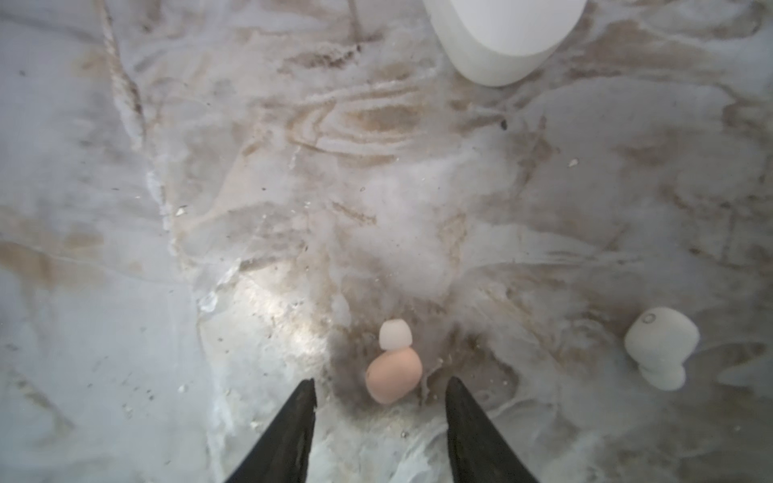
- The spot occupied by the loose pink earbud at [394, 372] is where the white earbud at [661, 342] needs to end up; what move in the camera's left/right, up/down and forward/back directions gets it there? [inches] Positive means right and down and forward.
= (-3.6, +0.4, +0.1)
- Hey, can you tell whether the white case at [502, 38] is left or right of the gripper in this picture?
= right
- With this view, which vertical direction should the gripper go to avoid bumping into the white case at [502, 38]?
= down
